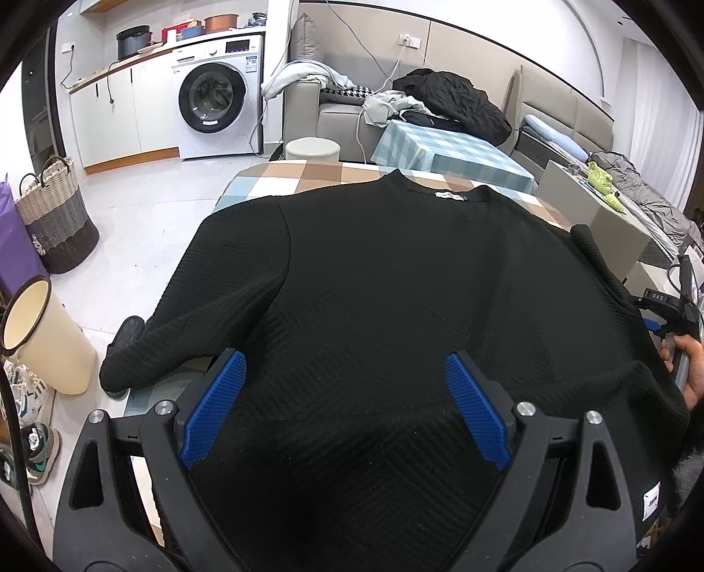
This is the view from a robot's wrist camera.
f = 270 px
Depth-wise, which is further back, the checked table located at column 282, row 181 or the sweater located at column 396, row 308?
Answer:
Probably the checked table.
Tell me which of point column 138, row 199 and point column 544, row 108 is more distant from the lens.
Answer:
Point column 544, row 108 lies farther out.
Check whether point column 201, row 341 lies at a greater depth than point column 195, row 93. Write 1 for yes and 0 for no.
Answer:
0
How much distance separates the camera from point column 322, row 118? (in metres)
Answer:
That's 1.50 metres.
Estimate how far from the lens point column 474, row 64 is. (in metres)
Answer:
Close to 1.86 metres.
